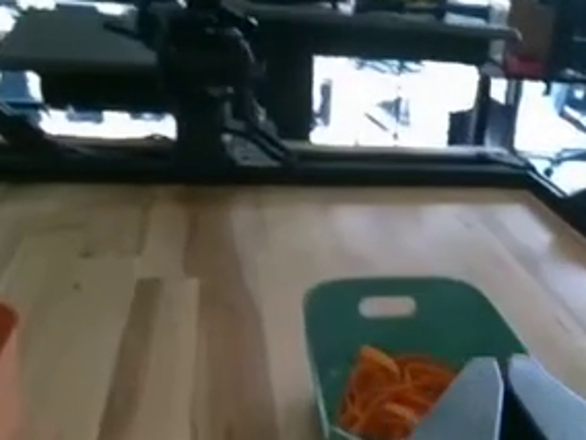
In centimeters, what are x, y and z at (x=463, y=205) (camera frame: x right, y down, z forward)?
(18.2, -1.6, 70.3)

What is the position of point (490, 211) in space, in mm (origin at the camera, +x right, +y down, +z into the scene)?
(208, -10, 691)

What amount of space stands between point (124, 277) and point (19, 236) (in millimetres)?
116

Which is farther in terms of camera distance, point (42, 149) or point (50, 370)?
point (42, 149)

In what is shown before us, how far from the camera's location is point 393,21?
3.444 ft

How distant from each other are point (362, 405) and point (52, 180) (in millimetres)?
479

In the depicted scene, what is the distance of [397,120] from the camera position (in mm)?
3297

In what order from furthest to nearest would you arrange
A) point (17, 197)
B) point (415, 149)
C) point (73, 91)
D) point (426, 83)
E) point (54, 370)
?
point (426, 83) → point (73, 91) → point (415, 149) → point (17, 197) → point (54, 370)

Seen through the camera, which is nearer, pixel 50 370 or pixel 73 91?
pixel 50 370

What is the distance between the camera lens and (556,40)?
2241 mm

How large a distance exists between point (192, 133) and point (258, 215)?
0.398 ft

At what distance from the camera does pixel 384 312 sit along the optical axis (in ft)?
1.30

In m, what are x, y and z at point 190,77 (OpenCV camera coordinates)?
(-0.090, -0.132, 0.678)

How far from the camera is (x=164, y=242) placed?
0.59 metres

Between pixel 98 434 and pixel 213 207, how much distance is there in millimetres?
335

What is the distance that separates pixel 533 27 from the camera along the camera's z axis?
2.25m

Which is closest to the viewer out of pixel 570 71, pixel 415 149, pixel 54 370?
pixel 54 370

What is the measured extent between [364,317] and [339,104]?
117.55 inches

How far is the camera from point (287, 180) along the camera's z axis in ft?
2.43

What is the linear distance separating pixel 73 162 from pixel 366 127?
2686 millimetres

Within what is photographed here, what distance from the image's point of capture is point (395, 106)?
3.28 m

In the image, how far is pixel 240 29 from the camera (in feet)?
2.25

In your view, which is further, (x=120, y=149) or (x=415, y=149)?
(x=415, y=149)
